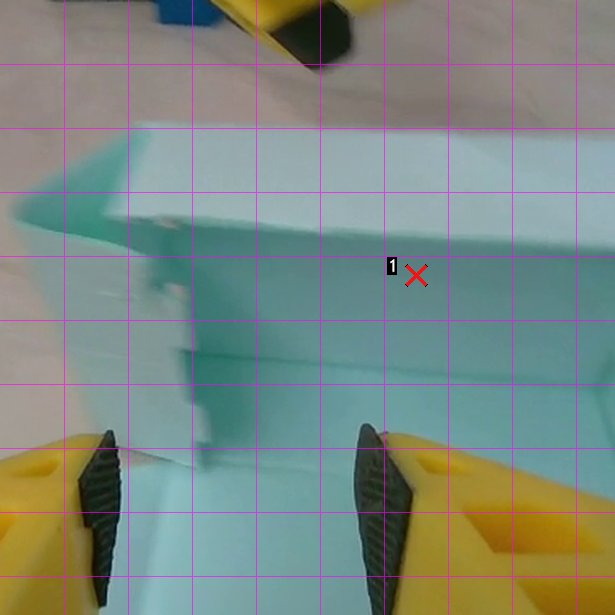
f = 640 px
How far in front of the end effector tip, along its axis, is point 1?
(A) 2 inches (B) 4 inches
B

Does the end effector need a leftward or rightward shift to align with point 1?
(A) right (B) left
A

